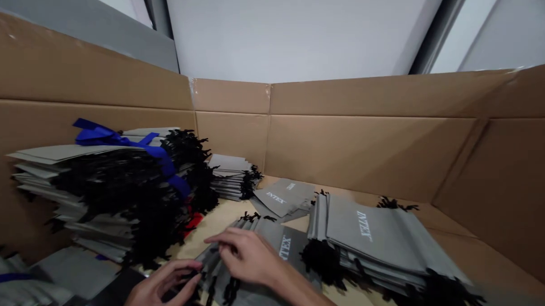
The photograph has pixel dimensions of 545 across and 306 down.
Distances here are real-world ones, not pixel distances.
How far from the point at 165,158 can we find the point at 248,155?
0.495 meters

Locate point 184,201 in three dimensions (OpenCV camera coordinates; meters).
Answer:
(-0.241, 0.176, 0.363)

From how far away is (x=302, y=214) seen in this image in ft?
1.665

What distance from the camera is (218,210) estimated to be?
482mm

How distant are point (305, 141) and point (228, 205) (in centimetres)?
49.9

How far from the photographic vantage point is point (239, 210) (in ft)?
1.627

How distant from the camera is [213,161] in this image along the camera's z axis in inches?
27.03

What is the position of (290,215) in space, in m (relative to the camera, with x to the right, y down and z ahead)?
(0.058, 0.283, 0.496)

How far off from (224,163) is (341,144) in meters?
0.557

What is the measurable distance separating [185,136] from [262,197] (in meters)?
0.425

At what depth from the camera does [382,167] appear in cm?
65.8

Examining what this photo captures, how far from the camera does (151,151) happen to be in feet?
0.825

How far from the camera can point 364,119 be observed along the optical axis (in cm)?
62.0

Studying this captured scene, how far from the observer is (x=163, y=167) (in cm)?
27.9

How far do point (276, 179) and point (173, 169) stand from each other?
54.8 centimetres

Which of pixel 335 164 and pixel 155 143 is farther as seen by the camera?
pixel 335 164

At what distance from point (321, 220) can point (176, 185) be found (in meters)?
0.365

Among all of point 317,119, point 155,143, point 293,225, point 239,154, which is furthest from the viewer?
point 239,154

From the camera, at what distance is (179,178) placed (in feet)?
1.103

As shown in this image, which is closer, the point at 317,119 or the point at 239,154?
the point at 317,119

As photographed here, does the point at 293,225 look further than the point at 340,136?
No

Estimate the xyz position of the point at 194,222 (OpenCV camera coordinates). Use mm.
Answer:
(-235, 280, 402)

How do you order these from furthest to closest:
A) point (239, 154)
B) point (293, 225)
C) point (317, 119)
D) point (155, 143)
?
point (239, 154) > point (317, 119) > point (293, 225) > point (155, 143)
